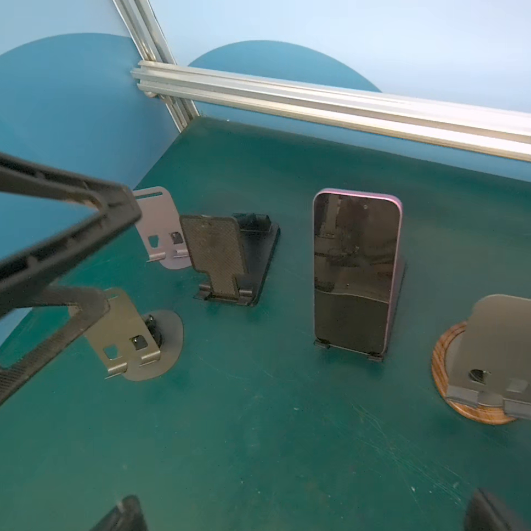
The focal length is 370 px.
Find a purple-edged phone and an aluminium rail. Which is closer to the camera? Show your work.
Purple-edged phone: pixel (356, 273), depth ≈ 32.2 cm
Aluminium rail: pixel (452, 122), depth ≈ 39.6 cm
Depths: 32.2 < 39.6
Answer: purple-edged phone
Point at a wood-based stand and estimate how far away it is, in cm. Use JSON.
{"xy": [504, 342], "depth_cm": 26.7}
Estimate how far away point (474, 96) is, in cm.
41.6
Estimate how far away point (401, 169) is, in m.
0.492
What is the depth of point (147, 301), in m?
0.469
